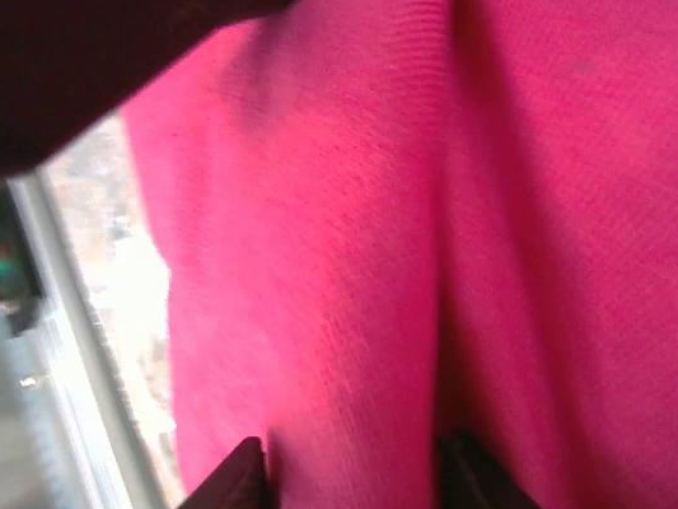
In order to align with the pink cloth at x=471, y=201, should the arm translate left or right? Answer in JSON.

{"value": "right"}

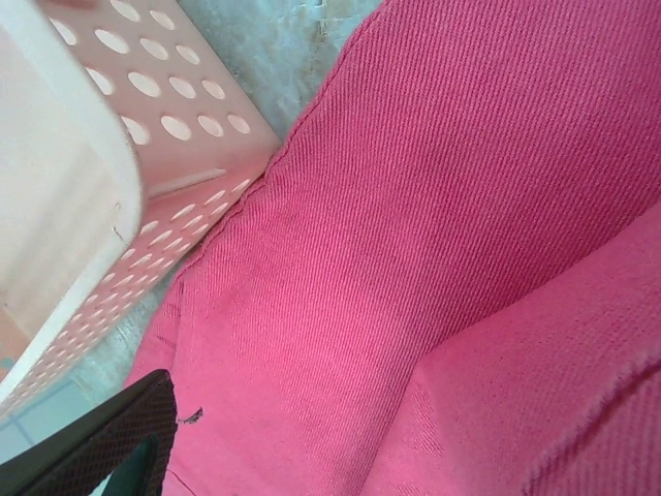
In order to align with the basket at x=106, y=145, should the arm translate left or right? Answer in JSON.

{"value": "left"}

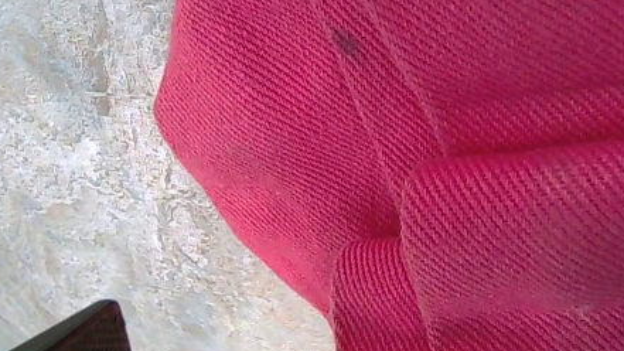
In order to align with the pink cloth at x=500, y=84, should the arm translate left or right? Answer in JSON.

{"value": "right"}

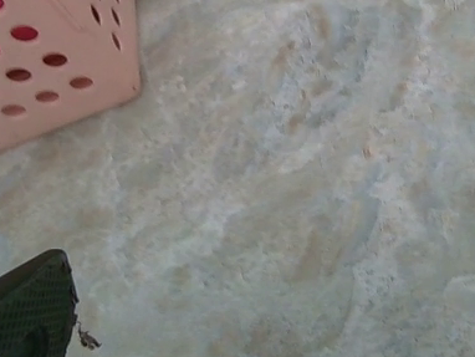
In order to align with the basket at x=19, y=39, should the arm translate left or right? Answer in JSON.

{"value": "left"}

